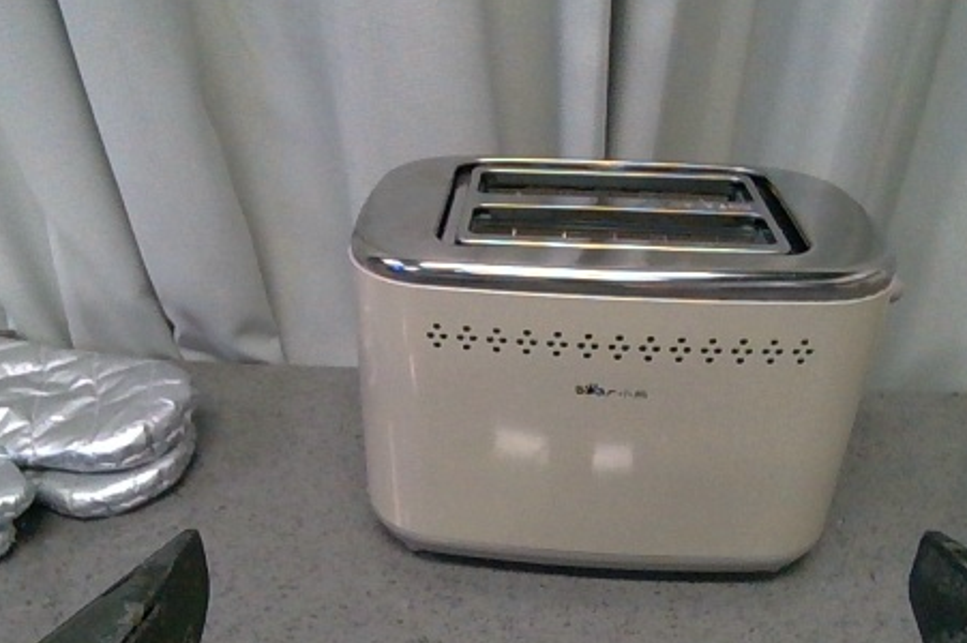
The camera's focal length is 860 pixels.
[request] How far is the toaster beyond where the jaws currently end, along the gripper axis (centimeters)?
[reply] 25.5 cm
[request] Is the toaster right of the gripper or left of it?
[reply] right
